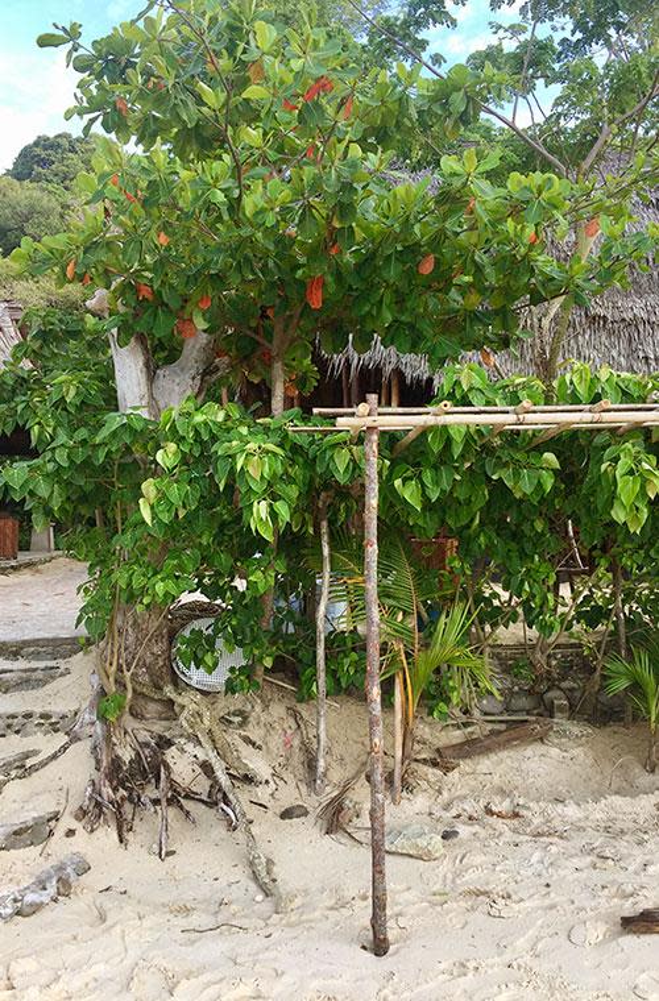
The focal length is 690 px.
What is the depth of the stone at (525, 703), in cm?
447.7
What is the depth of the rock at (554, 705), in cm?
443.0
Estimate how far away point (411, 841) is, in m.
3.27
